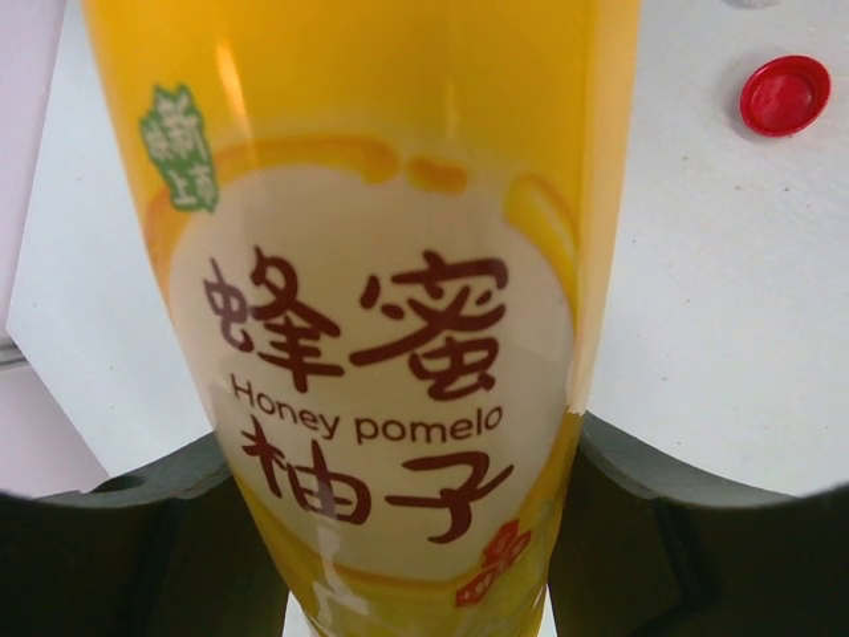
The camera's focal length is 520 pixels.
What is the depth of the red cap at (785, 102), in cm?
21.6
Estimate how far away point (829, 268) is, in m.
0.229
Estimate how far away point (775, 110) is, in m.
0.224
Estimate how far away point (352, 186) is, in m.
0.048
